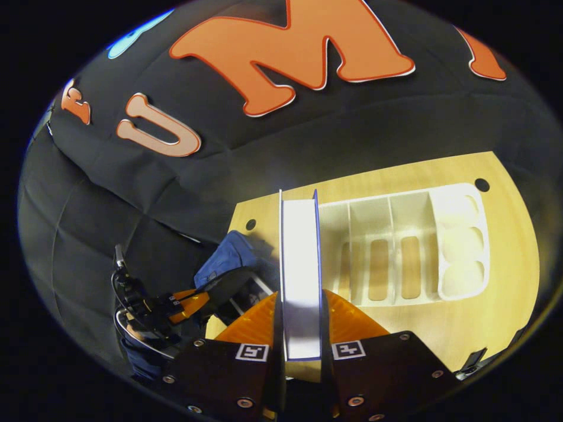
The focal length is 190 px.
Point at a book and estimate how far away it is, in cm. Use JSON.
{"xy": [301, 261], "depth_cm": 15.0}
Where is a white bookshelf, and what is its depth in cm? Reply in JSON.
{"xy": [407, 244], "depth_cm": 41.3}
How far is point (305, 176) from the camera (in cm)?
64.2
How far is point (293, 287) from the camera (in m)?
0.140
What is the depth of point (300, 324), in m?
0.125
